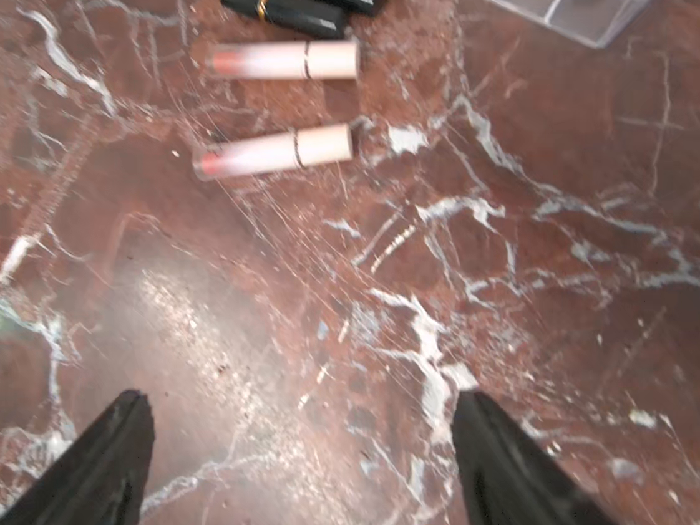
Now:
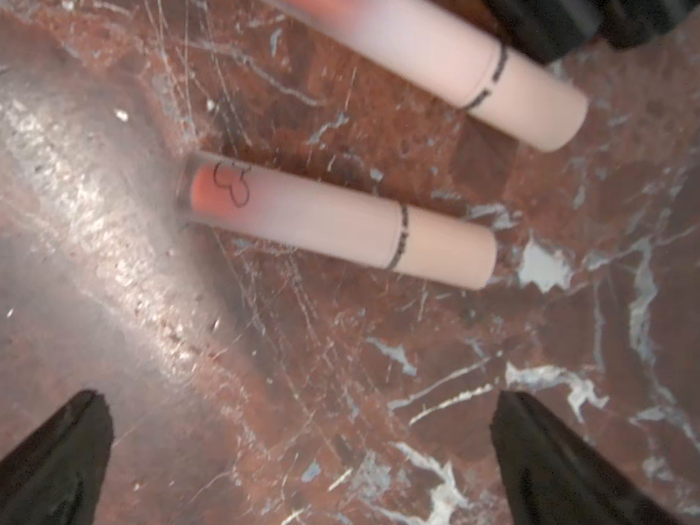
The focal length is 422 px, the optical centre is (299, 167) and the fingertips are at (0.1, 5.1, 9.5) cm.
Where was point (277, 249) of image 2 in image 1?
[256, 187]
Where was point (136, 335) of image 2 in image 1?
[201, 263]
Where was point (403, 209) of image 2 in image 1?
[295, 132]
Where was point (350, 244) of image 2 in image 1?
[273, 155]
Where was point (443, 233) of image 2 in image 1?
[316, 132]
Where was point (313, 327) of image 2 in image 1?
[289, 225]
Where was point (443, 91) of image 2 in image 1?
[291, 72]
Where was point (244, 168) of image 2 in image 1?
[221, 144]
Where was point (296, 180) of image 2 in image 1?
[245, 141]
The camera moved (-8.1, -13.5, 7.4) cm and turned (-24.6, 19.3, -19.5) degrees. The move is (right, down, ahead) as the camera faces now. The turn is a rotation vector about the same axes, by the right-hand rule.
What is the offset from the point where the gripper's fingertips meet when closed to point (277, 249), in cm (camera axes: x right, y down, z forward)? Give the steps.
Same point in image 1: (256, 187)
Lens distortion: small
Corrected for the turn = (256, 187) rotated by (24.6, -19.3, 19.5) degrees = (120, -56)
Shift in y = -56 − 249 = -305 px
Pixels from centre = -56 − 167 = -223 px
Depth = (focal length × move down − pixels from centre × move ahead) / shift = (422 × (-13.5) − (-223) × 7.4) / (-305) = (-5697 − (-1650.2)) / (-305) = -4046.8 / (-305) = 13.3 cm
Right of the camera ≈ -0.7 cm
Down from the camera ≈ 2.4 cm
Offset = (right, down, depth) − fingertips = (-0.7, 2.4, 13.3) − (0.1, 5.1, 9.5) = (-0.8, -2.7, 3.8) cm
Would the fingertips close on that exact spot? no
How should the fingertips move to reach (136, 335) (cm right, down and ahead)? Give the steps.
Same point in image 1: (201, 263)
Lens distortion: small
Corrected for the turn = (201, 263) rotated by (24.6, -19.3, 19.5) degrees = (30, 8)
Shift in y = 8 − 335 = -327 px
Pixels from centre = 8 − 167 = -159 px
Depth = (focal length × move down − pixels from centre × move ahead) / shift = (422 × (-13.5) − (-159) × 7.4) / (-327) = (-5697 − (-1176.6)) / (-327) = -4520.4 / (-327) = 13.8 cm
Right of the camera ≈ -5.4 cm
Down from the camera ≈ 5.1 cm
Offset = (right, down, depth) − fingertips = (-5.4, 5.1, 13.8) − (0.1, 5.1, 9.5) = (-5.5, 0.0, 4.3) cm
Would the fingertips close on that exact spot? no
